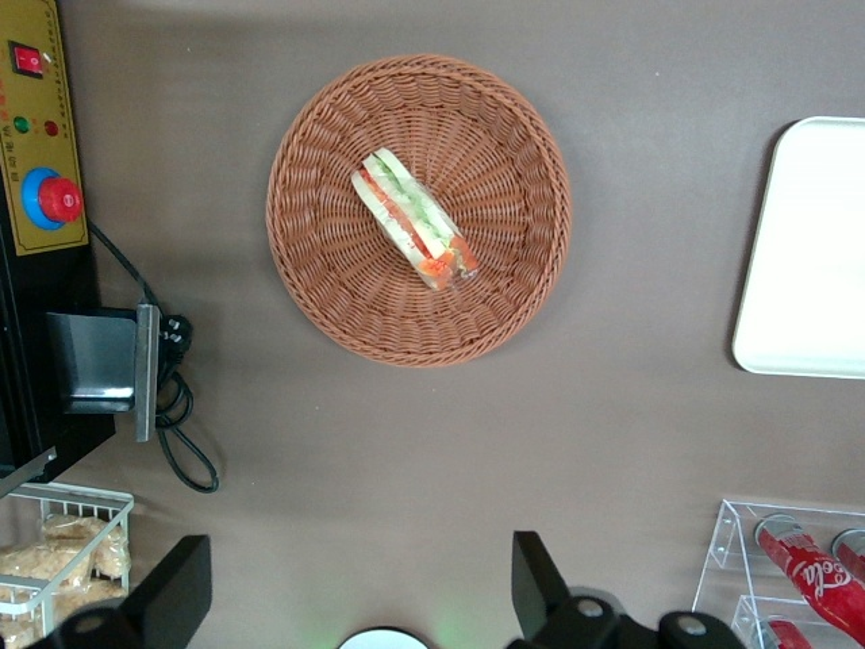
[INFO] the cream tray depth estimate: 55 cm.
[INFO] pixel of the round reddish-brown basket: (312, 257)
